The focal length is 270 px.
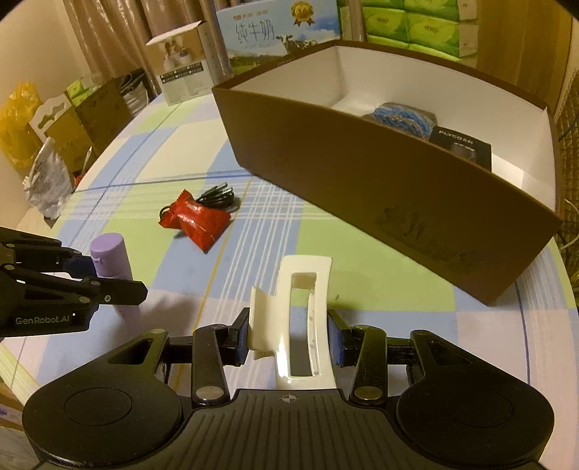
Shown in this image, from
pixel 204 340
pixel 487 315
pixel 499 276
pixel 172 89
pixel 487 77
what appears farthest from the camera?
pixel 172 89

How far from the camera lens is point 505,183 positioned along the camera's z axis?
0.112 metres

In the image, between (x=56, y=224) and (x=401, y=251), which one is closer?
(x=401, y=251)

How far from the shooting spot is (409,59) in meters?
0.280

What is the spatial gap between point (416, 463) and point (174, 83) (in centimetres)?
70.7

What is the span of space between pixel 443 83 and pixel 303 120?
245mm

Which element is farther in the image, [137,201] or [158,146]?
[158,146]

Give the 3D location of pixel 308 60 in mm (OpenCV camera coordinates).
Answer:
(29, -278, 324)

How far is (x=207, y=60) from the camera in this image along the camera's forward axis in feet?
1.589

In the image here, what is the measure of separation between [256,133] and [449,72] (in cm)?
27.3

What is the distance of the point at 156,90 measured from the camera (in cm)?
130.5

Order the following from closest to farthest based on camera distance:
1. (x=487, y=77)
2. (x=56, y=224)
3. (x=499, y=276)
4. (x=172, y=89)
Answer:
1. (x=499, y=276)
2. (x=487, y=77)
3. (x=56, y=224)
4. (x=172, y=89)

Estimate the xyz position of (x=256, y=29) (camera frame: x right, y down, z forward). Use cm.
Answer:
(-6.8, -47.0, 43.2)

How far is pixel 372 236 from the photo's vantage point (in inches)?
9.79

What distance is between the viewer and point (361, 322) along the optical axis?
203 millimetres

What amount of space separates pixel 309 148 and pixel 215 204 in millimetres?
128

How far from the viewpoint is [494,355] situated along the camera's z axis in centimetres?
16.0

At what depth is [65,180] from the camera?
0.860 metres

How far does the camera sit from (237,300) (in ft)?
0.765

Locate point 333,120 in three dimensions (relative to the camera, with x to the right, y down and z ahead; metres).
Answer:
(0.033, -0.094, 0.179)

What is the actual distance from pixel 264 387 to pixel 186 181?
0.954 ft

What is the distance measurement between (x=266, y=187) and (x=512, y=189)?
0.260m

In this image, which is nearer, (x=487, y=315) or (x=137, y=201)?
(x=487, y=315)
